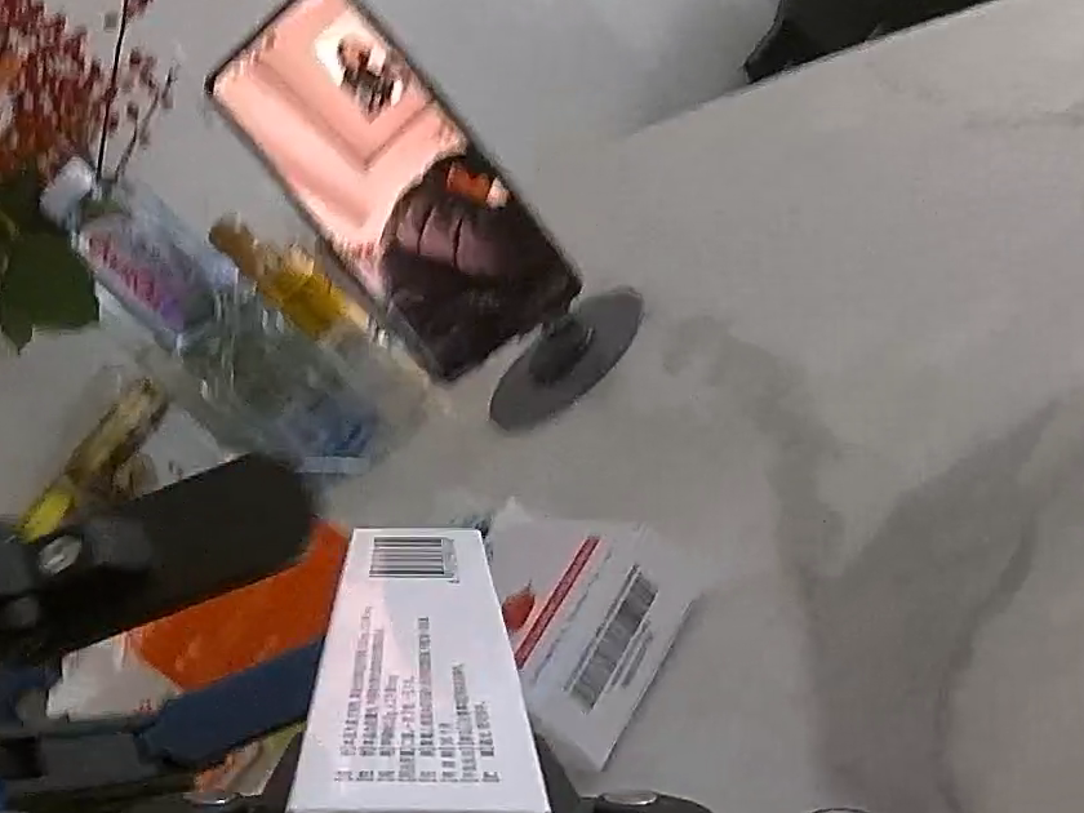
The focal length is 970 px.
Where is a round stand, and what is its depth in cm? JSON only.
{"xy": [578, 349], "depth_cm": 40.9}
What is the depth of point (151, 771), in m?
0.229
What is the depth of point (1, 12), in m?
0.500
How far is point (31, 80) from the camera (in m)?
0.488
